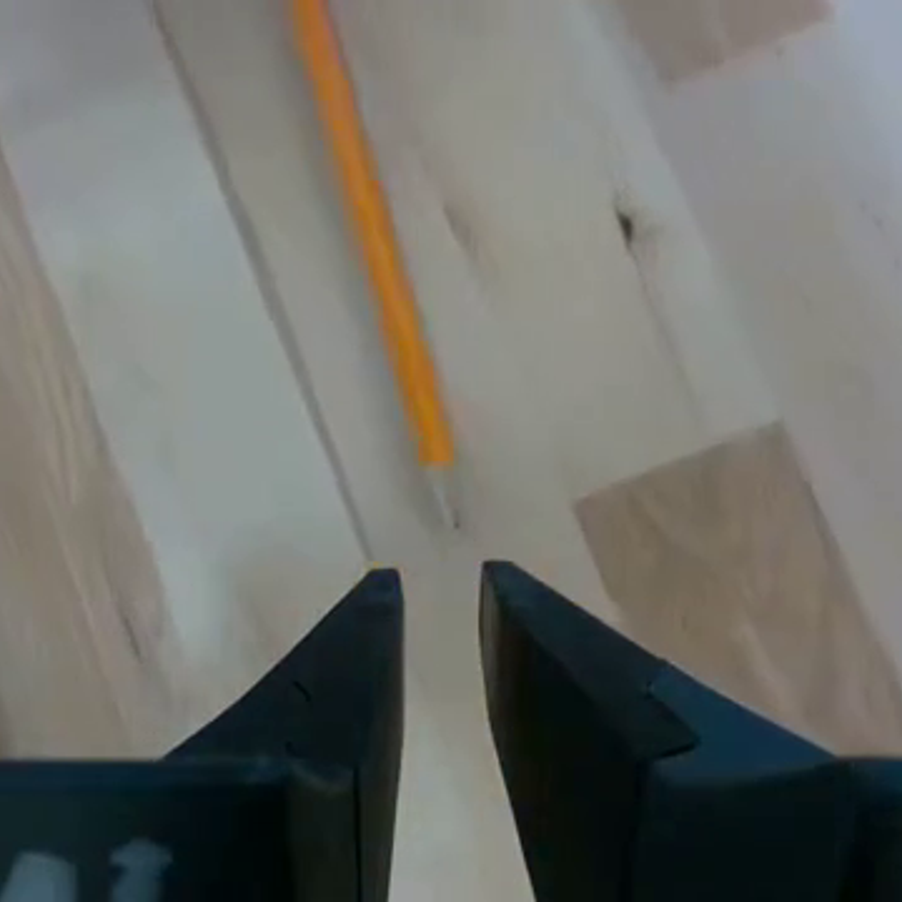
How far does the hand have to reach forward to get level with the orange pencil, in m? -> 0.086 m
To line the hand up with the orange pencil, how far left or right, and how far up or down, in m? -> 0.009 m to the left, 0.046 m up
